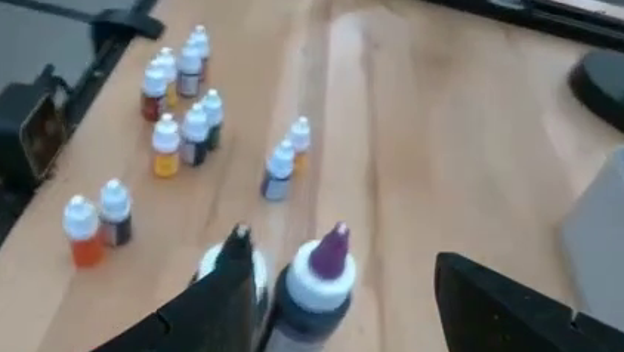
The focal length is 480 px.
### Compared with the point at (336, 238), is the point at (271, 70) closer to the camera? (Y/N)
N

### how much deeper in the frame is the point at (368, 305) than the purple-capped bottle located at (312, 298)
10.9 cm

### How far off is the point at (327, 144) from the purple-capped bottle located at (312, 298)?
22.1 cm

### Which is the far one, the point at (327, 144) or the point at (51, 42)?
the point at (51, 42)

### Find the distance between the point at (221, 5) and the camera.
51.8 cm

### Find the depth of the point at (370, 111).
44.8 cm

